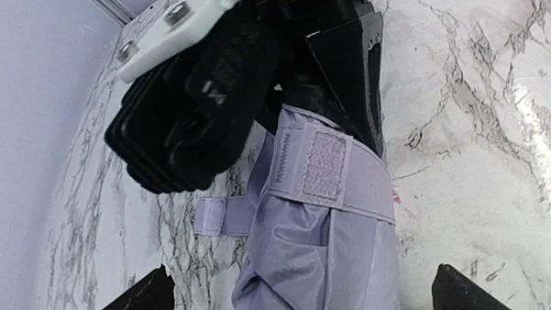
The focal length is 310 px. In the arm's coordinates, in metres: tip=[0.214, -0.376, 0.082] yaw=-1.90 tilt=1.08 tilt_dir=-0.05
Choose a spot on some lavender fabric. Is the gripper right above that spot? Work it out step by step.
Lavender fabric: pixel (318, 280)
Going straight down, the gripper lands at: (310, 290)
Gap right in the image ≈ 0.003 m
Gap up in the image ≈ 0.004 m
Image right, in the arm's axes = (cos(yaw), sin(yaw)) = (cos(-1.90), sin(-1.90)) = (-0.323, -0.946)
Image up, in the arm's axes = (-sin(yaw), cos(yaw)) = (0.946, -0.323)
Move = gap right × image right + gap up × image up = 0.003 × (-0.323, -0.946) + 0.004 × (0.946, -0.323) = (0.003, -0.004) m
Target = tip + move = (0.214, -0.376) + (0.003, -0.004) = (0.217, -0.380) m
Length of the move = √(0.003² + (-0.004)²) = 0.005 m
Lined up (within 0.02 m)? 0.005 < 0.02, so yes
